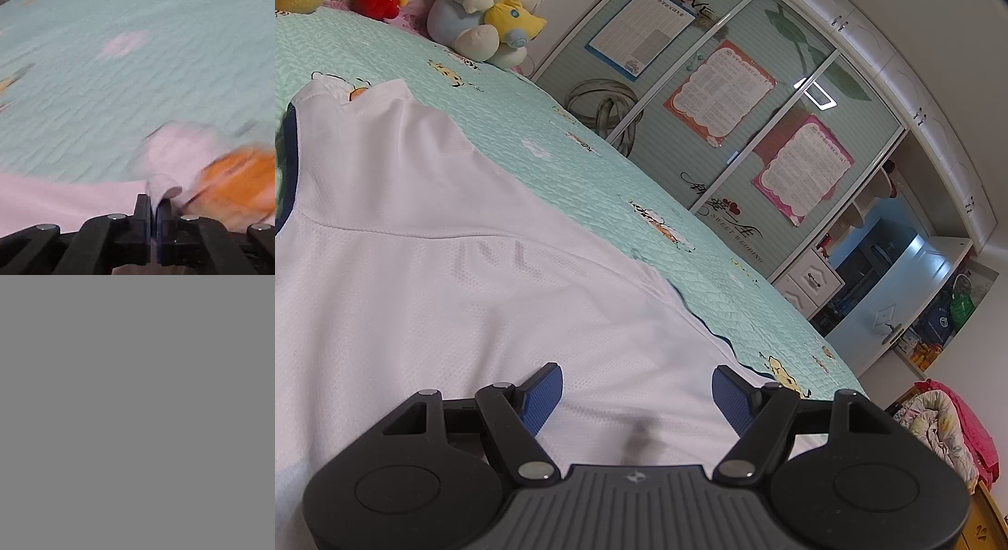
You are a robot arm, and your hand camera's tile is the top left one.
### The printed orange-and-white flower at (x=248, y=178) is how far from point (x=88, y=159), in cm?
In the real scene, point (x=88, y=159) and the printed orange-and-white flower at (x=248, y=178) are separated by 10.4 centimetres, point to point.

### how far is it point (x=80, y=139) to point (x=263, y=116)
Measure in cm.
The distance of point (x=80, y=139) from point (x=263, y=116) is about 12.6 centimetres.

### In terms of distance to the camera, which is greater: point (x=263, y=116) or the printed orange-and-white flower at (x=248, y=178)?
Comparing point (x=263, y=116) with the printed orange-and-white flower at (x=248, y=178), the object at greater depth is point (x=263, y=116).

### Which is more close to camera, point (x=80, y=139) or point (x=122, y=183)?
Out of point (x=80, y=139) and point (x=122, y=183), closest to the camera is point (x=122, y=183).

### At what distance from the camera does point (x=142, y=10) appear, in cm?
The distance between the lens and point (x=142, y=10) is 42.1 centimetres.

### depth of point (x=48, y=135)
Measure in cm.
The distance between the lens and point (x=48, y=135) is 25.5 centimetres.

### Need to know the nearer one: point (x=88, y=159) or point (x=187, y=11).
Depth-wise, of point (x=88, y=159) and point (x=187, y=11), the nearer is point (x=88, y=159).

